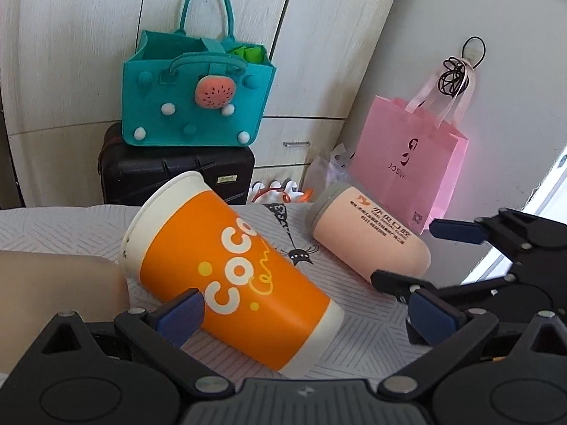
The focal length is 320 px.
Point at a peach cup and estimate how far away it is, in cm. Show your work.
Pixel: (369, 233)
Endpoints: (347, 265), (389, 213)
Apparent size = √((389 − 347)² + (265 − 213)²) = 67 px
Real size ≈ 6.0 cm
Depth = focal length × real size / apparent size = 320 × 6.0 / 67 = 28.7 cm
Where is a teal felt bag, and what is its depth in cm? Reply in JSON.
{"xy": [197, 93], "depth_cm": 52.0}
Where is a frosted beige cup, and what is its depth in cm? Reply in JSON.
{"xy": [38, 295], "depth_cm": 11.5}
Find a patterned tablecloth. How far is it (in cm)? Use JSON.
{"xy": [343, 356], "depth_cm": 22.9}
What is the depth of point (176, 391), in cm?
5.5
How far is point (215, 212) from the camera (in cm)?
18.9
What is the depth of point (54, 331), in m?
0.07
